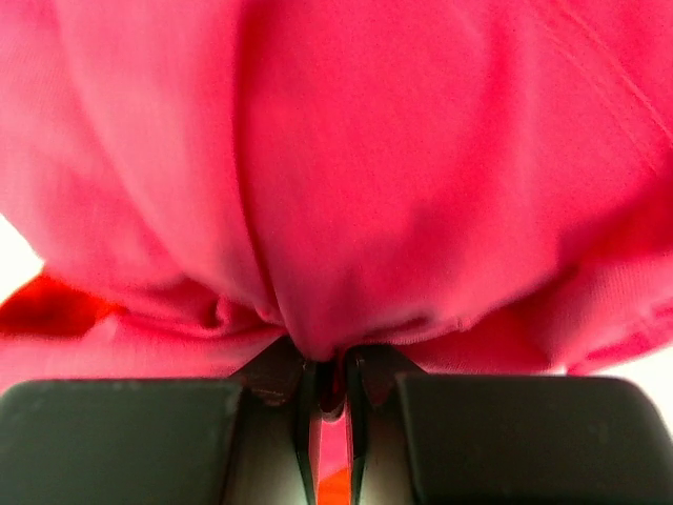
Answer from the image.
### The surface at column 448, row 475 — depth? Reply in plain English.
Estimated at 2.9 cm.

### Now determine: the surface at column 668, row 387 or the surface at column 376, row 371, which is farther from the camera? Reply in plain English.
The surface at column 668, row 387.

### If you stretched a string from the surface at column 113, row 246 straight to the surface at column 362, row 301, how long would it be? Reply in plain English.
~6.2 cm

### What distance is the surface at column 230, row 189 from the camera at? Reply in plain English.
The surface at column 230, row 189 sits about 8.9 cm away.

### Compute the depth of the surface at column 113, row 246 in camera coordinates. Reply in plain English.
Estimated at 10.1 cm.

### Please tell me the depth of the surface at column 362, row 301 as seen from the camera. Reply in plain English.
Roughly 9.7 cm from the viewpoint.

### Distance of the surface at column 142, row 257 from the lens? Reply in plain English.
Around 10.0 cm.

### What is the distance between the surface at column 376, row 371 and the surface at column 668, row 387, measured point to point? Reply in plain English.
Straight line: 25.6 cm.

